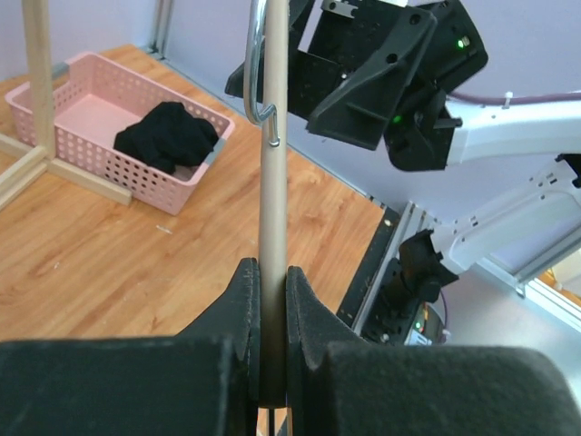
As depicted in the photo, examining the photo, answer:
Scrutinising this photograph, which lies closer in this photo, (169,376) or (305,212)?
(169,376)

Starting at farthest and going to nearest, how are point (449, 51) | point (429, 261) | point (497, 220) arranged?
1. point (429, 261)
2. point (497, 220)
3. point (449, 51)

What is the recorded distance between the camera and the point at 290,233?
699 millimetres

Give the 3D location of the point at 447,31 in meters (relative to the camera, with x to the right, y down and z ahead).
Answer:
(0.131, -0.157, 0.332)

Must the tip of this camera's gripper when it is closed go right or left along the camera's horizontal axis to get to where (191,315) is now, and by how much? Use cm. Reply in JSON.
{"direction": "left", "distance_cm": 13.0}

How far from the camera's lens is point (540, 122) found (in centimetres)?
39.7

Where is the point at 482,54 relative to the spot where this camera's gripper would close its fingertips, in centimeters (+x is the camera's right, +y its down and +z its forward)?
(17.1, -16.1, 19.3)

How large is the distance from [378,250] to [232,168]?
0.323 m

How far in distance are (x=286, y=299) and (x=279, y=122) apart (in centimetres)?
7.2

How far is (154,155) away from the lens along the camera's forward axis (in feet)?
1.905

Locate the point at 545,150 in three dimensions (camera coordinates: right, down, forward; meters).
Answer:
(0.268, -0.071, 0.417)

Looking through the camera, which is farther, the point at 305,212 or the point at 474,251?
the point at 305,212

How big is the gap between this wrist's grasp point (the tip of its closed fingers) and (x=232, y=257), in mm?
476

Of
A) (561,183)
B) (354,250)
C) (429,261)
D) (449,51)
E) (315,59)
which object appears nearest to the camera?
(315,59)

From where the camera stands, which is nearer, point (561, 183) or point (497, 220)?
point (561, 183)

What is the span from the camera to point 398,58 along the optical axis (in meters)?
0.268

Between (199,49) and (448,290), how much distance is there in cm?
78.3

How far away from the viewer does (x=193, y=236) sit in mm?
612

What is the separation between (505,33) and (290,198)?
46.6cm

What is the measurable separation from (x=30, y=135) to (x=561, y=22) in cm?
83.9

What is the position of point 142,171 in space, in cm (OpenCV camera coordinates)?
(-21.5, -6.8, 56.5)

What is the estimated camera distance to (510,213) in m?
0.510

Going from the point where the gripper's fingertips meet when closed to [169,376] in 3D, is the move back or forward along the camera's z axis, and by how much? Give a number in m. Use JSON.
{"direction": "back", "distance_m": 0.117}

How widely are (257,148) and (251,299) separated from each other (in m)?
0.744

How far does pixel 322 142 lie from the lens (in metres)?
0.936

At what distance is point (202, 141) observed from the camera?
633 mm

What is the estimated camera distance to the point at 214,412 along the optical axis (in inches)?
1.41
